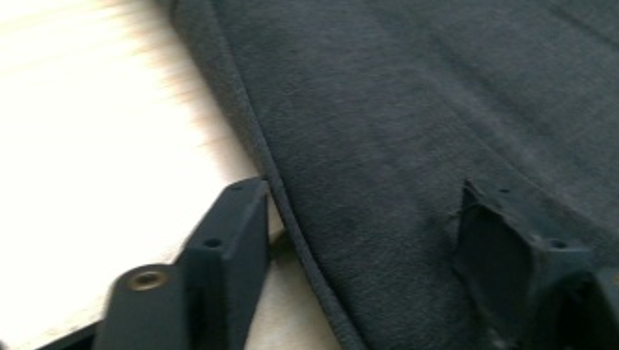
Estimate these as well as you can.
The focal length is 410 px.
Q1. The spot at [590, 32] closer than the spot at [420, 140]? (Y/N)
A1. N

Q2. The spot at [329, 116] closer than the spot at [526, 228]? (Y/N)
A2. N

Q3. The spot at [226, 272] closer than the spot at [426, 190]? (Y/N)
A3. Y

